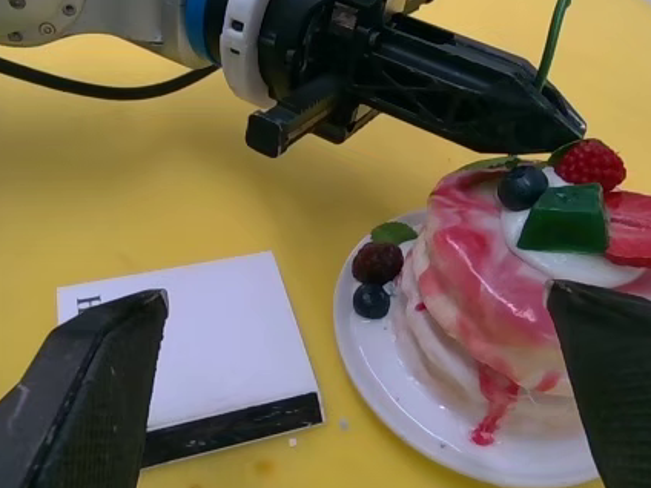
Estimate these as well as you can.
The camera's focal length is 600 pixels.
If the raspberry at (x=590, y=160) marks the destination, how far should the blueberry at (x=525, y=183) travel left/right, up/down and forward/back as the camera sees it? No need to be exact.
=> Right 0.02 m; up 0.01 m; forward 0.00 m
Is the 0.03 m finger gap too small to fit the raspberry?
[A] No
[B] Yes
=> A
